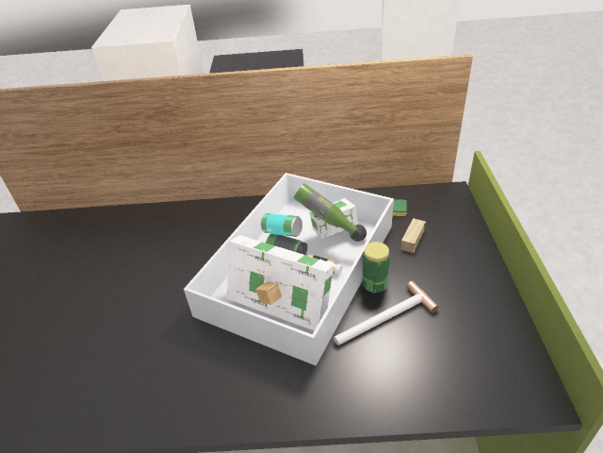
camera depth of the can seen at [282, 225]: 1.5 m
estimated 3D distance, the block seen at [268, 293] to the bottle seen at [324, 209]: 0.3 m
3D distance between the can seen at [282, 225] and the box seen at [284, 270]: 0.2 m
the bottle seen at [324, 209] depth estimate: 1.5 m
distance from camera to the block seen at [268, 293]: 1.3 m
range to the box seen at [284, 270]: 1.3 m
the surface at [407, 241] depth (from camera): 1.6 m
the surface at [330, 257] camera distance: 1.6 m
